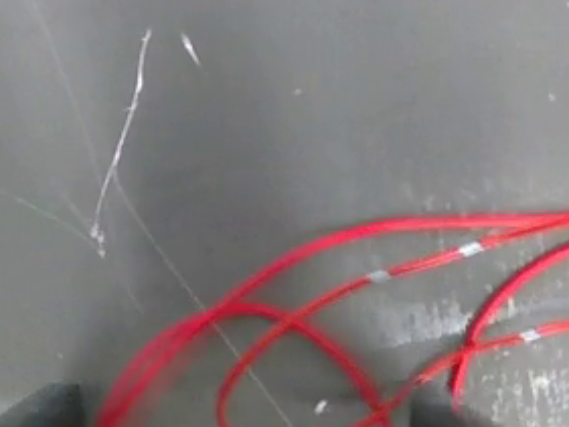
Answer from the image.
Looking through the camera, the surface at 250,359 is about 0.151m away.
The estimated depth of the surface at 280,357 from the camera is 0.152m.
Seen from the camera, the surface at 175,136 lies at a depth of 0.148m.
From where the picture was taken, the surface at 29,221 is about 0.146m away.
